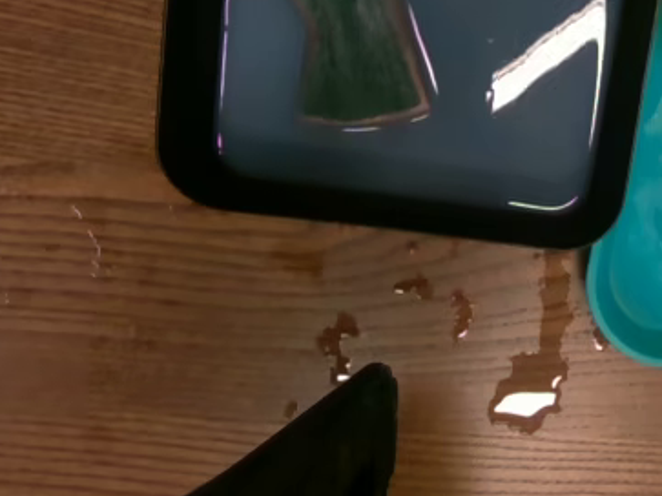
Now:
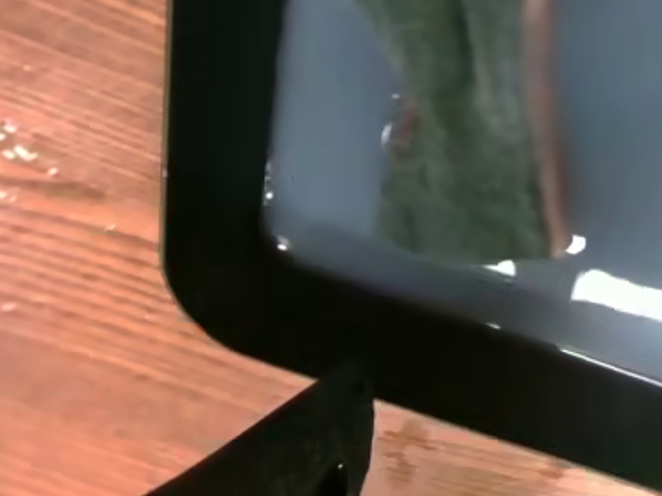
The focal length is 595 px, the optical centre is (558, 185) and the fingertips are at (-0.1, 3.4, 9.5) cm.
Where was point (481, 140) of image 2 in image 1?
[364, 34]
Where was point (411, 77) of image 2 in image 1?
out of view
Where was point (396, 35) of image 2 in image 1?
out of view
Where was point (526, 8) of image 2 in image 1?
out of view
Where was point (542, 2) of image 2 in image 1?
out of view
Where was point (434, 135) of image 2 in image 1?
[336, 27]
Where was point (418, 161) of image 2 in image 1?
[327, 52]
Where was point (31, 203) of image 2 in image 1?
[4, 187]
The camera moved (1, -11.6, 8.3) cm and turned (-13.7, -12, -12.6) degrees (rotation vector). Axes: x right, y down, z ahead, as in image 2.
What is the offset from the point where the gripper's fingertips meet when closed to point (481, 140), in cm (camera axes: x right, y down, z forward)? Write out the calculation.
Match in image 1: (364, 34)
Lens distortion: small
Corrected for the turn = (364, 34) rotated by (13.7, 12, 12.6) degrees = (537, -149)
Disparity in y = -149 - 140 = -289 px
Pixels from centre = -149 - 185 = -334 px
Depth = (focal length * move down - pixels from centre * move ahead) / disparity = (595 * (-11.6) - (-334) * 8.3) / (-289) = (-6902 - (-2772.2)) / (-289) = -4129.8 / (-289) = 14.3 cm
Right of the camera = (x - centre x) * depth / focal length = (481 - 558) * 14.3 / 595 = -1.9 cm
Down from the camera = (y - centre y) * depth / focal length = (140 - 185) * 14.3 / 595 = -1.1 cm
From the fingertips = (right, down, depth) - fingertips = (-1.9, -1.1, 14.3) - (-0.1, 3.4, 9.5) = (-1.8, -4.5, 4.8) cm
Would the fingertips close on that exact spot? no
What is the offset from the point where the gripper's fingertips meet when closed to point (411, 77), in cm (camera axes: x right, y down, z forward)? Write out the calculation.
Match in image 1: out of view, so can't triangulate
Depth by eye ≈ 13.6 cm
Right of the camera = (x - centre x) * depth / focal length = (411 - 558) * 13.6 / 595 = -3.4 cm
Down from the camera = (y - centre y) * depth / focal length = (77 - 185) * 13.6 / 595 = -2.5 cm
From the fingertips = (right, down, depth) - fingertips = (-3.4, -2.5, 13.6) - (-0.1, 3.4, 9.5) = (-3.3, -5.9, 4.1) cm
Would the fingertips close on that exact spot? no
